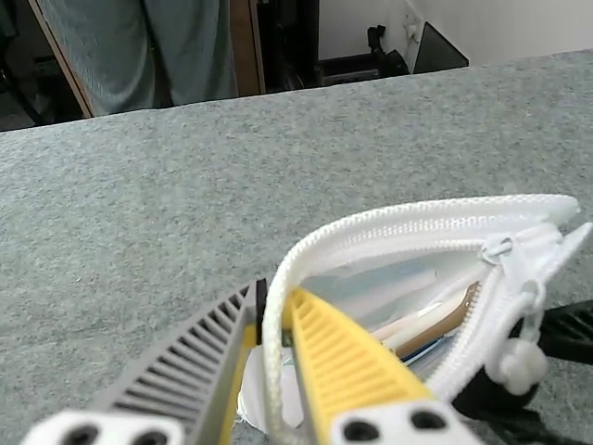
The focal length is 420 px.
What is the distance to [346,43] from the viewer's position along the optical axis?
1.73 m

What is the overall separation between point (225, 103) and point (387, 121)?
198 mm

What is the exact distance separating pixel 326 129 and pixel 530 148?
217 mm

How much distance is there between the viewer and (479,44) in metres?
1.18

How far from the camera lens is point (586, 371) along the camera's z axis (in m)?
0.29

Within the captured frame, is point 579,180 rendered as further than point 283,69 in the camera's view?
No

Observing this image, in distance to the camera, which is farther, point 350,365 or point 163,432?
point 350,365

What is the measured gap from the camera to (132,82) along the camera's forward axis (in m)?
0.85

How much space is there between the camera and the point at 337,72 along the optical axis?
5.729ft

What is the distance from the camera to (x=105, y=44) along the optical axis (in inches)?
30.89

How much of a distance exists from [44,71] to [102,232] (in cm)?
162.2

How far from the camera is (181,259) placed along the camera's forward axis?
369 millimetres

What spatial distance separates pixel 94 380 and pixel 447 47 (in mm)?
1336

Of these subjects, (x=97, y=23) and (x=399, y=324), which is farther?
(x=97, y=23)

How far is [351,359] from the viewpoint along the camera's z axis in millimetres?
94

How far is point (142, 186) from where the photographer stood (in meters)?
0.43

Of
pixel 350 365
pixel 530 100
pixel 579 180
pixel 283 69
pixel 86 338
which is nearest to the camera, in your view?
pixel 350 365

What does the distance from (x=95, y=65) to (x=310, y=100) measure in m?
0.51

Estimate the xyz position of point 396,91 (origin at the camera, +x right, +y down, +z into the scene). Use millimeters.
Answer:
(136, -157, 524)

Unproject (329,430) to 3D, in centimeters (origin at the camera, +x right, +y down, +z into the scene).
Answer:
(0.8, 3.8, 7.5)

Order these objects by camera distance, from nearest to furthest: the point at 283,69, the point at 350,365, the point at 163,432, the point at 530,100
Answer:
the point at 163,432 < the point at 350,365 < the point at 530,100 < the point at 283,69

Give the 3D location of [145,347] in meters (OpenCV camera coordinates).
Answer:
(-0.106, 0.097, 0.317)

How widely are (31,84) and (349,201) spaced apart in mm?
1747
